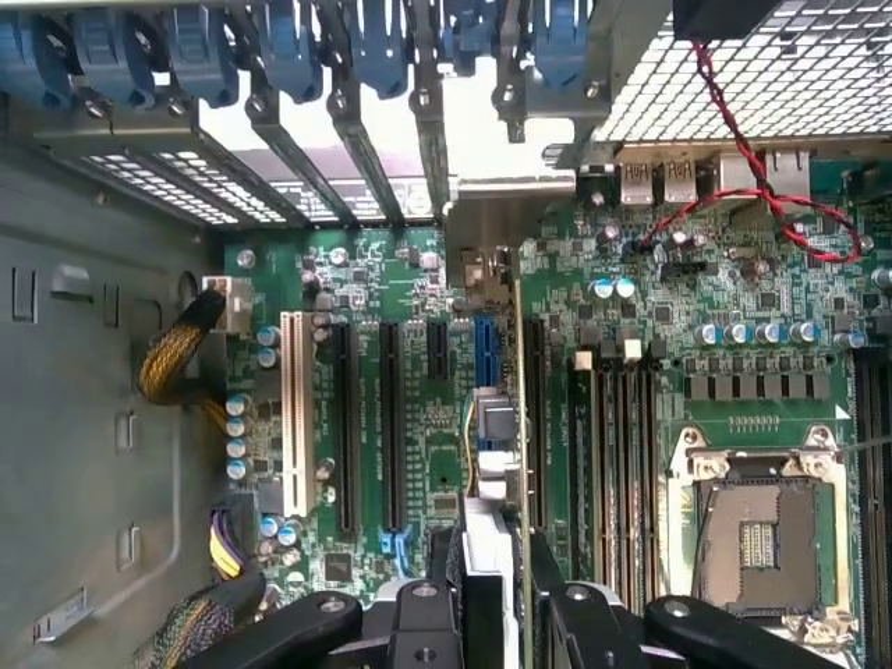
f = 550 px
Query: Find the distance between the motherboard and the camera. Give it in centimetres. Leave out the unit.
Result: 24.4
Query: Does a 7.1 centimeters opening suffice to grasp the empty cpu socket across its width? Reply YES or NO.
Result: YES.
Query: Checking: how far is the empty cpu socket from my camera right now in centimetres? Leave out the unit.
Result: 23.5
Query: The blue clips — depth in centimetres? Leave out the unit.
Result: 12.1
